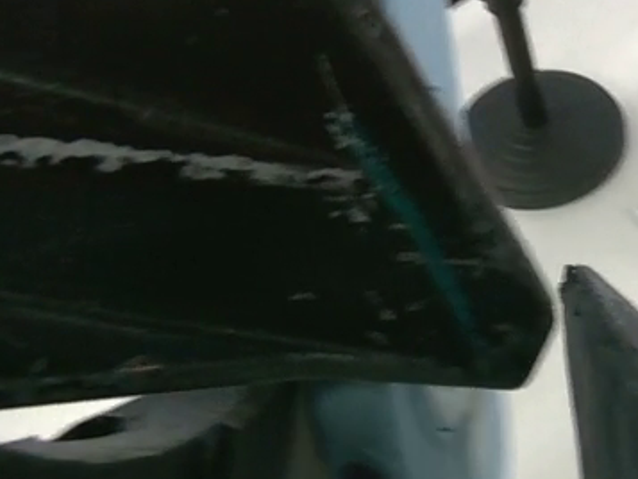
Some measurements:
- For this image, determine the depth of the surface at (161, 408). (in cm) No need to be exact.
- 9 cm
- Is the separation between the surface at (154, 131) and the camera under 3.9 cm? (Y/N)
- N
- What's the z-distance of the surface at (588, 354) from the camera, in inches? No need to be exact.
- 4 in
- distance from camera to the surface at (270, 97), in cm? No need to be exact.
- 7 cm
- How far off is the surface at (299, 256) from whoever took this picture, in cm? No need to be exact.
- 8 cm
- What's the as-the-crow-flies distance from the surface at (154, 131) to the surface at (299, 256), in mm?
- 18 mm
